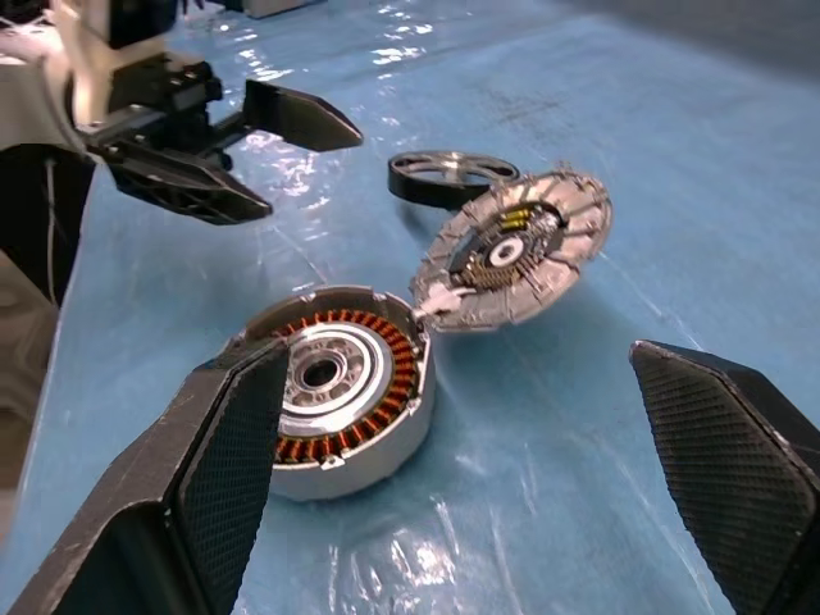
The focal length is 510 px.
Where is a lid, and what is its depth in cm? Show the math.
Location: (510, 253)
Edge pixels: (436, 327), (587, 176)
Size in the image = sqrt((587 - 436)^2 + (327 - 176)^2) = 214 px
Actual size: about 9.2 cm
Depth = focal length * actual size / size in the image = 510 * 9.2 / 214 = 21.9 cm
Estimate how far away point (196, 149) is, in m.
0.260
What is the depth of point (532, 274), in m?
0.198
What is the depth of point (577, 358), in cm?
23.0
